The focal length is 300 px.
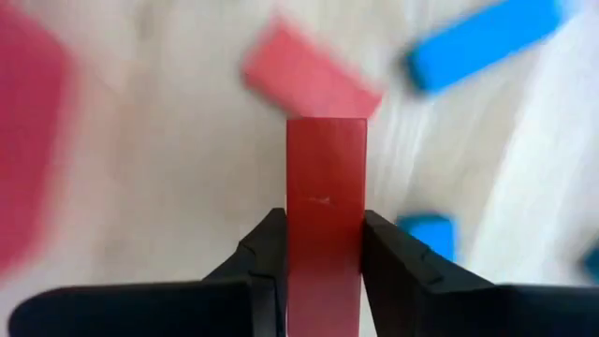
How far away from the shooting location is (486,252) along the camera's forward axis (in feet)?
0.552

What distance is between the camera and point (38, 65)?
0.446ft

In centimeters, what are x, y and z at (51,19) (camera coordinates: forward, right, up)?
(13.4, -11.3, 6.8)

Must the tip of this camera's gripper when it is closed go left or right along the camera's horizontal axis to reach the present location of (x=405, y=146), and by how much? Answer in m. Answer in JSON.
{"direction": "right", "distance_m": 0.044}

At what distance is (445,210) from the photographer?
16.3 cm

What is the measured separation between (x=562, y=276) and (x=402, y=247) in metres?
0.167

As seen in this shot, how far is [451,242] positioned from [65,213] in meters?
0.191

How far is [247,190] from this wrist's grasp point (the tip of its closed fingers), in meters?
0.058

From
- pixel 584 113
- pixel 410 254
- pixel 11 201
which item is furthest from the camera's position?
pixel 584 113

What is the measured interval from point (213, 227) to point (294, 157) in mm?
86

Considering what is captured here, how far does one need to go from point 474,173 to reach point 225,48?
0.471ft

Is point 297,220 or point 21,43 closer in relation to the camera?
point 297,220

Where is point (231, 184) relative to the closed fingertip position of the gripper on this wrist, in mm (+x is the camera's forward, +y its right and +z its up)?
(42, -45, 11)

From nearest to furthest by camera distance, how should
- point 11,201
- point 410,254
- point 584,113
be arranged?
1. point 410,254
2. point 11,201
3. point 584,113

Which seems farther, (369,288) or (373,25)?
(373,25)

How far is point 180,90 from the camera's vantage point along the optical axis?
0.143 metres

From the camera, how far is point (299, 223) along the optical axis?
0.287ft

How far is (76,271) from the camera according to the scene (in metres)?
0.149

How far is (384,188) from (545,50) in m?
0.112

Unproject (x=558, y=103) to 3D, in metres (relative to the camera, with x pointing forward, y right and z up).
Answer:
(0.161, 0.139, 0.036)

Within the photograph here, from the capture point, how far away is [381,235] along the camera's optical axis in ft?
0.272

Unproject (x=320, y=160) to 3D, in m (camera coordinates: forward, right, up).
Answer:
(0.085, 0.005, 0.003)

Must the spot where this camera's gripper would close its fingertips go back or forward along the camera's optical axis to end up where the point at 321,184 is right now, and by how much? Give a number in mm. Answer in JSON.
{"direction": "back", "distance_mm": 23}

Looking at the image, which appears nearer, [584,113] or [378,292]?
[378,292]

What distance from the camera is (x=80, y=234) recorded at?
147mm

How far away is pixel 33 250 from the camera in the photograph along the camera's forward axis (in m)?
0.139

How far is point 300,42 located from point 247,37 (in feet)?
0.089
